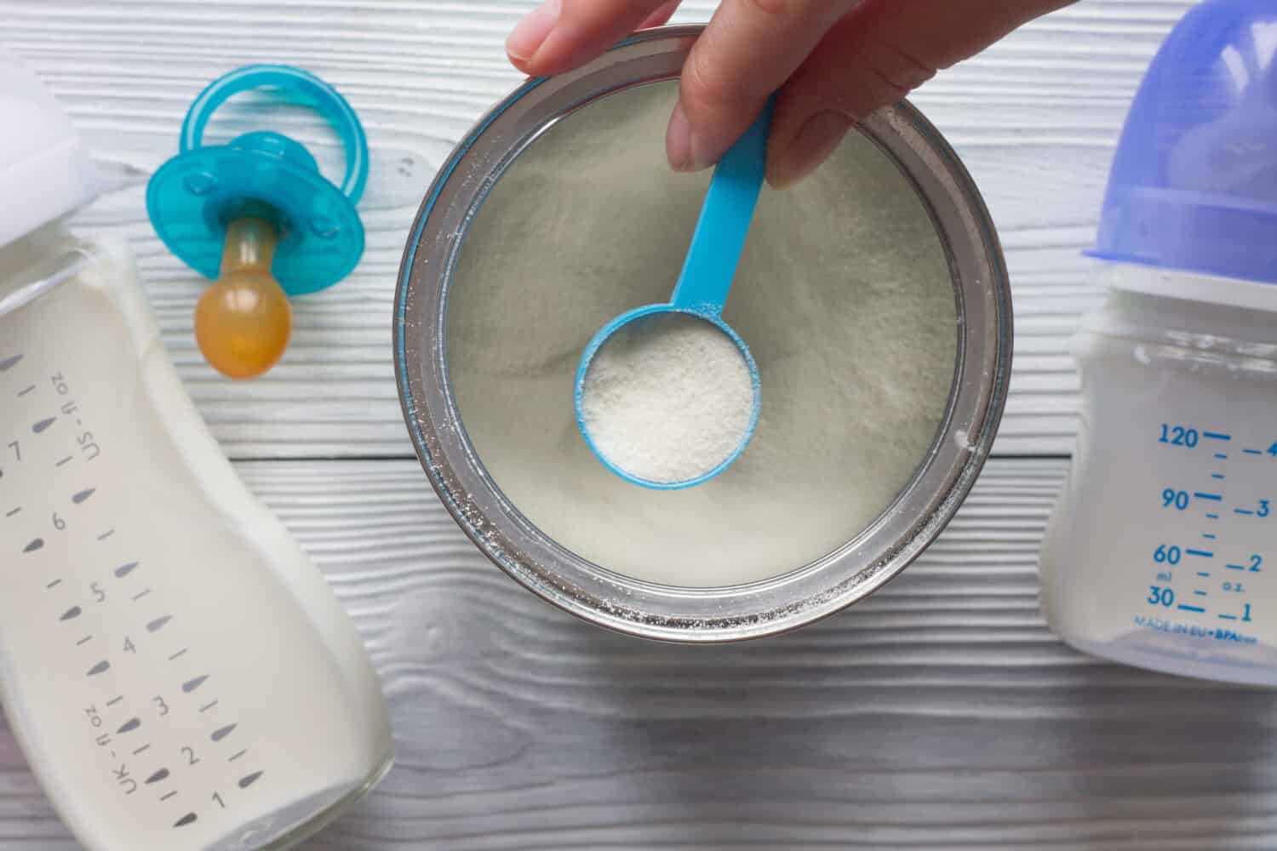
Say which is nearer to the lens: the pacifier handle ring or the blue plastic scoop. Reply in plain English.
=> Between the blue plastic scoop and the pacifier handle ring, the nearer to the camera turns out to be the blue plastic scoop.
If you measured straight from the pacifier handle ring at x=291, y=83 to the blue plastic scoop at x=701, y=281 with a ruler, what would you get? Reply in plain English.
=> A straight line from the pacifier handle ring at x=291, y=83 to the blue plastic scoop at x=701, y=281 would be 4.6 in long.
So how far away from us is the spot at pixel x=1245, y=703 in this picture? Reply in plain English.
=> The spot at pixel x=1245, y=703 has a depth from the camera of 12.4 in.
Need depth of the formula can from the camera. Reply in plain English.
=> The distance from the camera to the formula can comes out to 10.4 in.
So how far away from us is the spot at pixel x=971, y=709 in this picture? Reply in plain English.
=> The spot at pixel x=971, y=709 sits 12.3 in from the camera.
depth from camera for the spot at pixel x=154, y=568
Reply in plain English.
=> The spot at pixel x=154, y=568 has a depth from the camera of 11.2 in.
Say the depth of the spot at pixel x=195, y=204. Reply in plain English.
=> Looking through the camera, the spot at pixel x=195, y=204 is about 11.4 in away.
